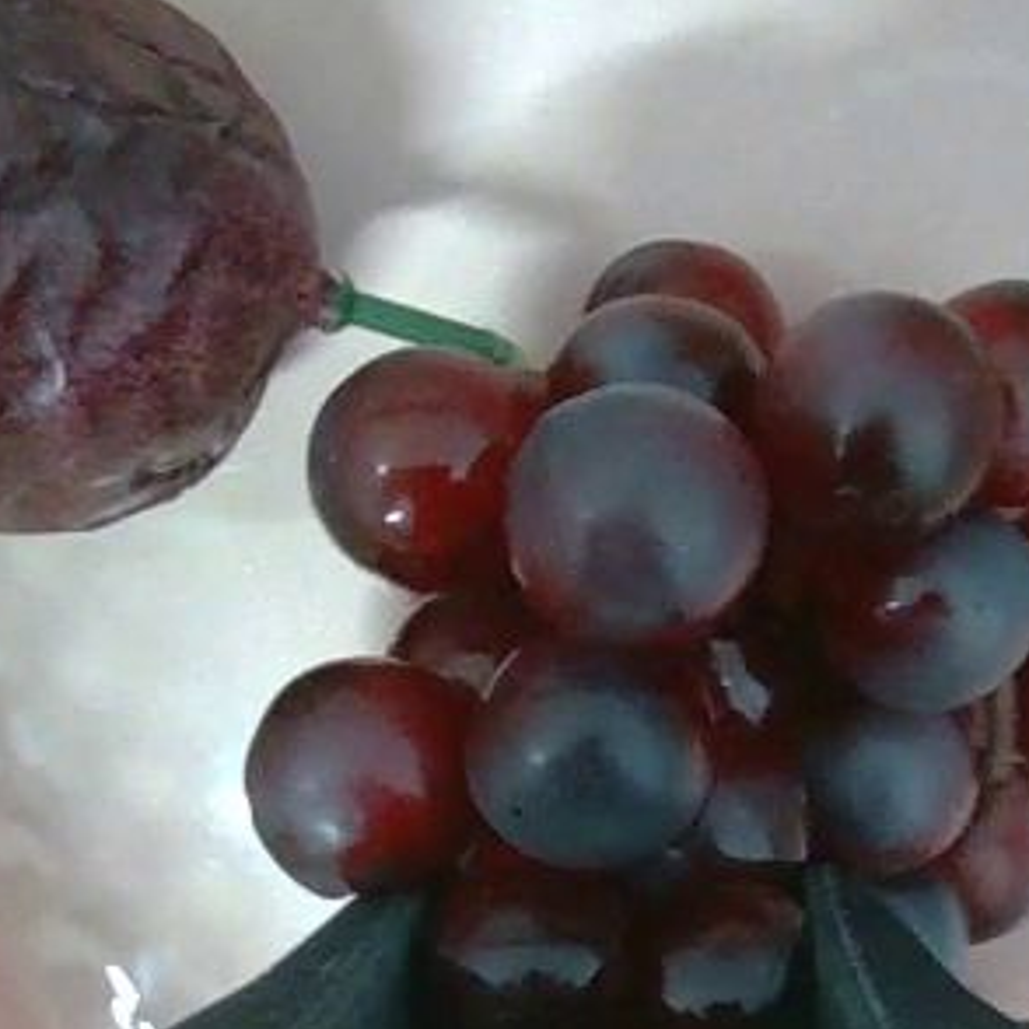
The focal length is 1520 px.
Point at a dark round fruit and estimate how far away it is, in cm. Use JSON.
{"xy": [582, 747], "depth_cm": 11.5}
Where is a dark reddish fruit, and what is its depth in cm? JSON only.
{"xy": [358, 747], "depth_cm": 12.1}
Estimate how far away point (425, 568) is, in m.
0.130
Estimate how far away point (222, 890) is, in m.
0.190
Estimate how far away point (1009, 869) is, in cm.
14.5
